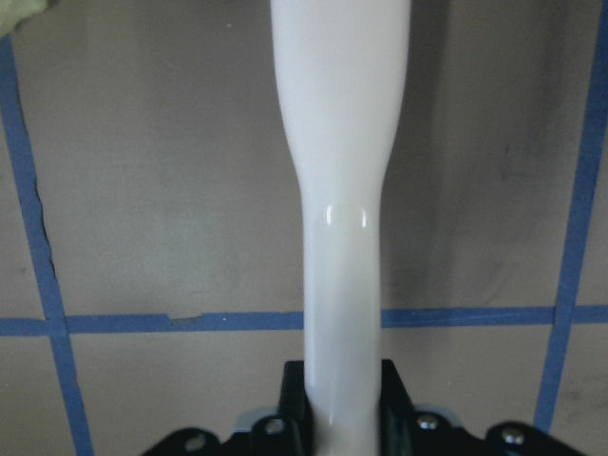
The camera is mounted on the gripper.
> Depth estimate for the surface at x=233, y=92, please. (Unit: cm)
18.1 cm
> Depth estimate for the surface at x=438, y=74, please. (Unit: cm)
17.9 cm
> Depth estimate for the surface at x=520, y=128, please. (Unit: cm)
18.6 cm
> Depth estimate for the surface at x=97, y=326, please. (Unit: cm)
21.4 cm
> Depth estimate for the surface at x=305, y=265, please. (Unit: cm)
12.8 cm
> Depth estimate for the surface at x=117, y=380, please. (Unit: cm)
22.4 cm
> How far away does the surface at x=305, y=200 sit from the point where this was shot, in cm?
12.7 cm
